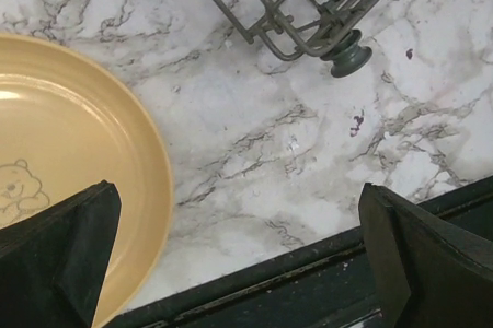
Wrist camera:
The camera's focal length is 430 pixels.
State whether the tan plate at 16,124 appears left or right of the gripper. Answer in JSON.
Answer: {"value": "left"}
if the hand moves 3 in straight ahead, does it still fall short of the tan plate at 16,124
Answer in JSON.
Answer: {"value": true}
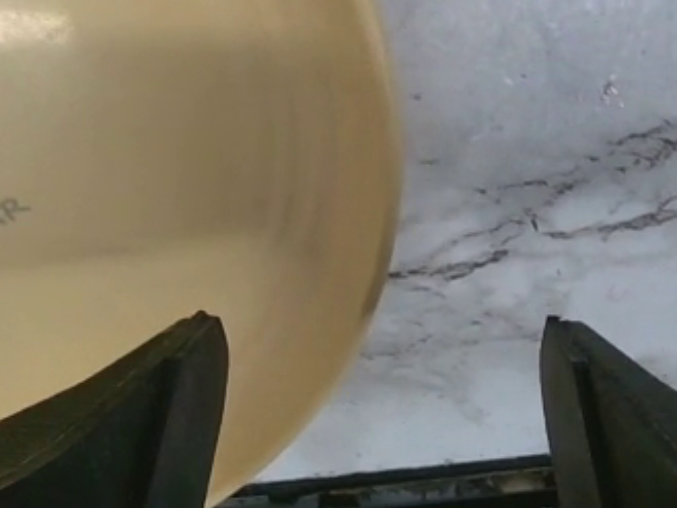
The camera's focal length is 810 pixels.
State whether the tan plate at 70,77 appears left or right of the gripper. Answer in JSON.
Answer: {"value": "left"}
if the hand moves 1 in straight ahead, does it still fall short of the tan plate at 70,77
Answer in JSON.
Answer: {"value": true}
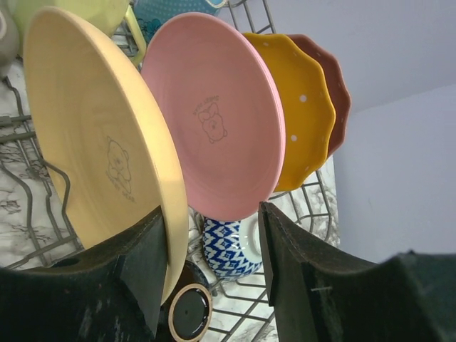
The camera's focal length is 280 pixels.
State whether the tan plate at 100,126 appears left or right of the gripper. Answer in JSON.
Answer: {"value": "left"}
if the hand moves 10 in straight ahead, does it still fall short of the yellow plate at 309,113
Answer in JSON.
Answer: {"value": false}
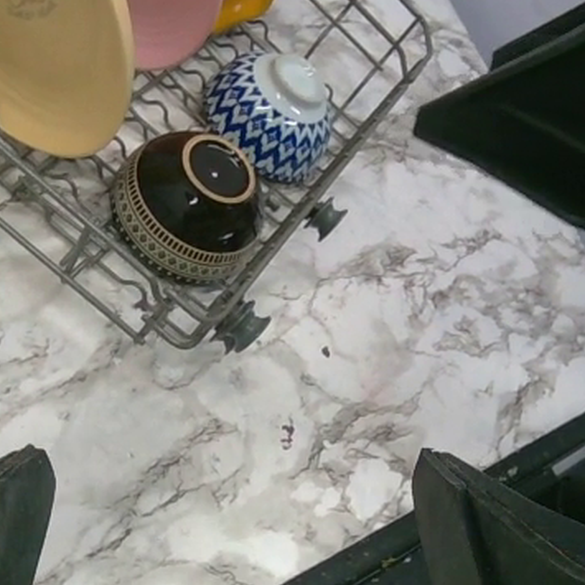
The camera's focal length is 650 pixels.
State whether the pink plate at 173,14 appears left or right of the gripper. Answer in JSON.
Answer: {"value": "left"}
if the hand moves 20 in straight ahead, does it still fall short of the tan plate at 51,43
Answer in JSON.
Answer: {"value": false}
